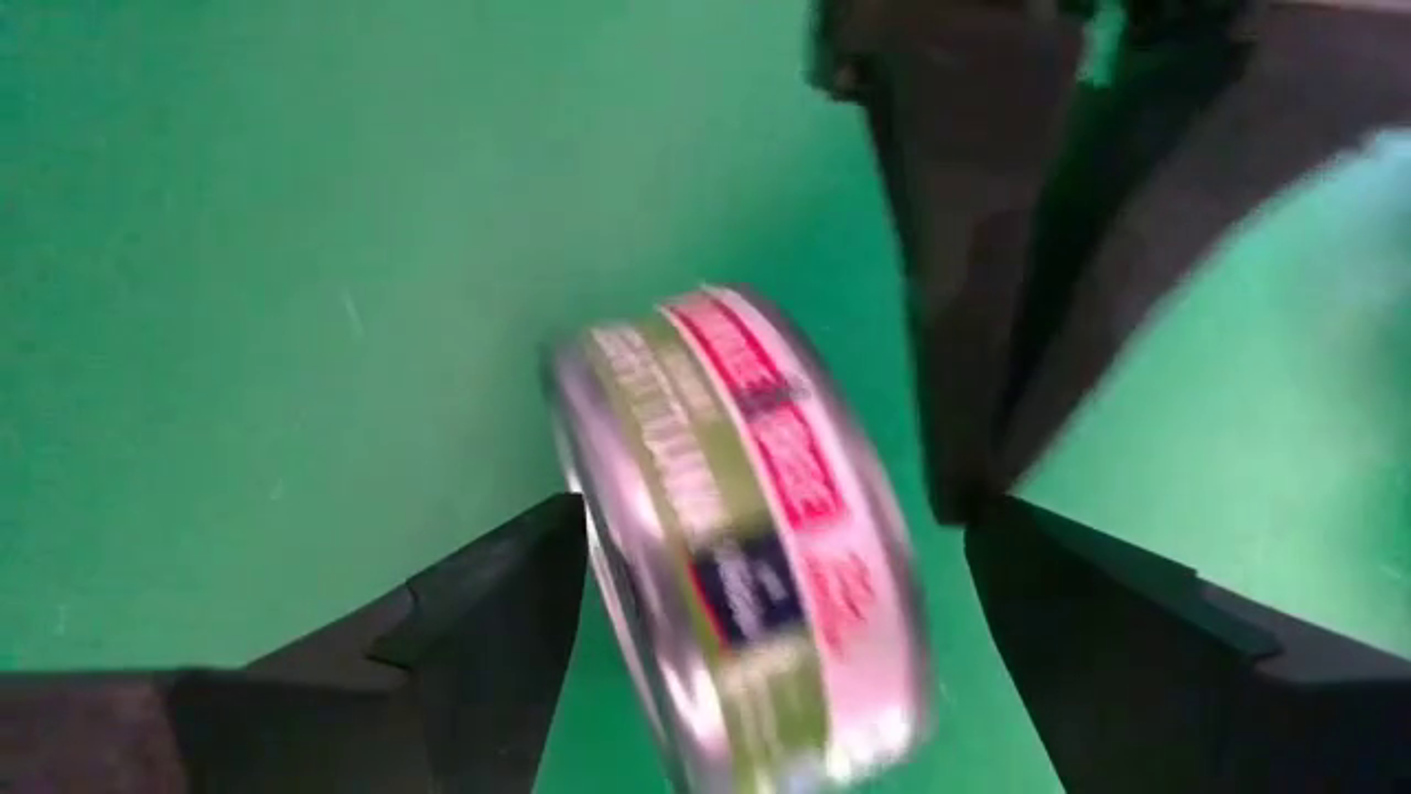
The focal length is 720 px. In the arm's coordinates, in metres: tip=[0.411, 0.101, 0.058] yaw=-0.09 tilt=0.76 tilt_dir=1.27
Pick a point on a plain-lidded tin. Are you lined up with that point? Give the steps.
Plain-lidded tin: pixel (746, 530)
Where the gripper would land, going straight down: (786, 521)
Gap right in the picture ≈ -0.010 m
Gap up in the picture ≈ -0.005 m
Picture right, in the arm's axes = (cos(yaw), sin(yaw)) = (cos(-0.09), sin(-0.09)) = (0.996, -0.090)
Picture up, in the arm's axes = (-sin(yaw), cos(yaw)) = (0.090, 0.996)
Move = gap right × picture right + gap up × picture up = -0.010 × (0.996, -0.090) + (-0.005) × (0.090, 0.996) = (-0.010, -0.004) m
Target = tip + move = (0.411, 0.101) + (-0.010, -0.004) = (0.401, 0.097) m
Length of the move = √((-0.010)² + (-0.004)²) = 0.011 m
Lined up (within 0.02 m)? 0.011 < 0.02, so yes
